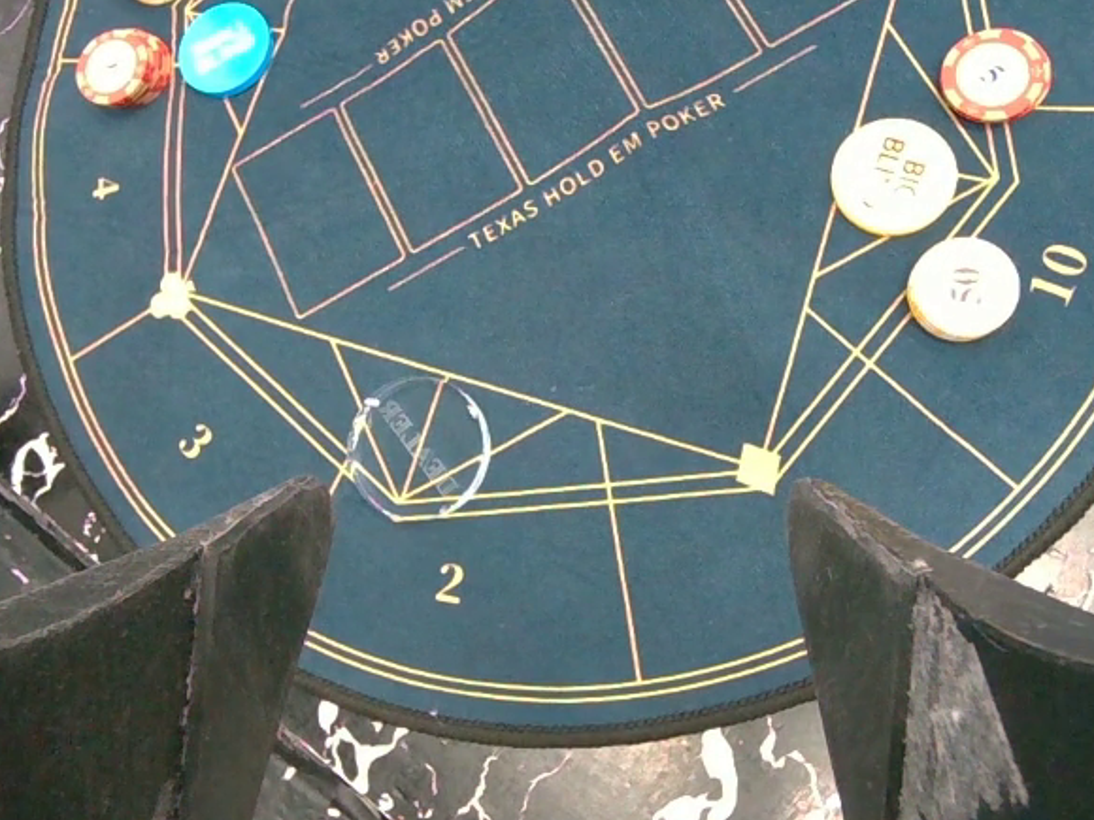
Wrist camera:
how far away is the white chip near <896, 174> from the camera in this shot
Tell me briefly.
The camera is separated from the white chip near <896, 174> by 13.3 in.
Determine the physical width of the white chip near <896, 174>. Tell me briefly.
The breadth of the white chip near <896, 174> is about 2.0 in.
